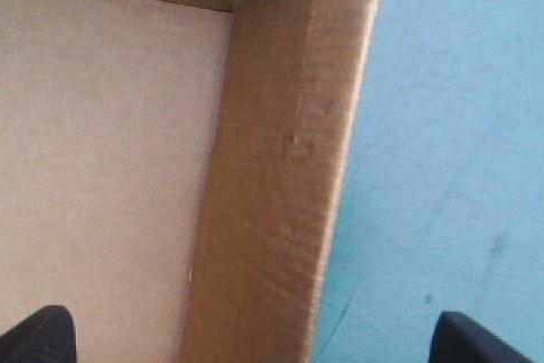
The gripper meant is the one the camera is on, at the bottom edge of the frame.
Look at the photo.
The gripper needs to line up with the box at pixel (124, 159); what side-to-side move does that take? Answer: 5.5 cm to the left
How far in the gripper's pointing direction does the box lie beyond the fingertips? Answer: 12.9 cm
